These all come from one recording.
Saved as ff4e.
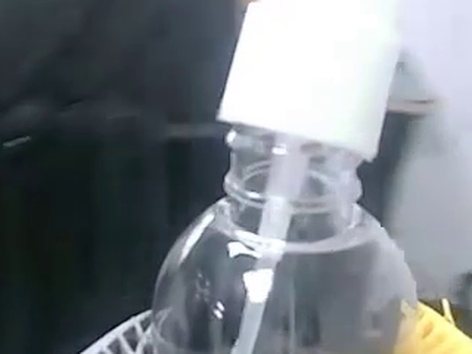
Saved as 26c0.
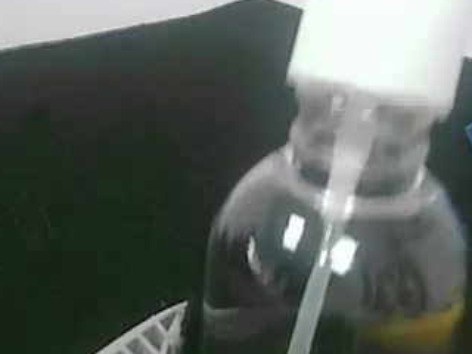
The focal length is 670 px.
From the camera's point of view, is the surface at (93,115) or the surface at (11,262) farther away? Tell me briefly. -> I think the surface at (93,115).
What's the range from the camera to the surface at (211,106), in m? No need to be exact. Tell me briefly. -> Around 0.42 m.
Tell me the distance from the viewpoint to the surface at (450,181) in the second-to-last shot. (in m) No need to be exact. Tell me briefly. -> Its depth is about 1.75 m.
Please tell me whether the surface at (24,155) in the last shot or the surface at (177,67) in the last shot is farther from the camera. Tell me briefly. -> It's the surface at (177,67) in the last shot.
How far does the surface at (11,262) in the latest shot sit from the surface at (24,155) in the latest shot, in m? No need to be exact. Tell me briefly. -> Estimated: 0.09 m.
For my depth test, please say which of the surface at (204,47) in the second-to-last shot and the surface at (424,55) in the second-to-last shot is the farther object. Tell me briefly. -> The surface at (424,55) in the second-to-last shot is further.
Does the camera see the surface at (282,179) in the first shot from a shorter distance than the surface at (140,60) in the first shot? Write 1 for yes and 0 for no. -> 1
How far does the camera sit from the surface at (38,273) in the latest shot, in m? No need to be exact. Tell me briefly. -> The camera is 0.26 m from the surface at (38,273) in the latest shot.
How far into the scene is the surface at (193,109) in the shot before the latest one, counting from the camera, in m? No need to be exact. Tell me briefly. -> Roughly 0.63 m.
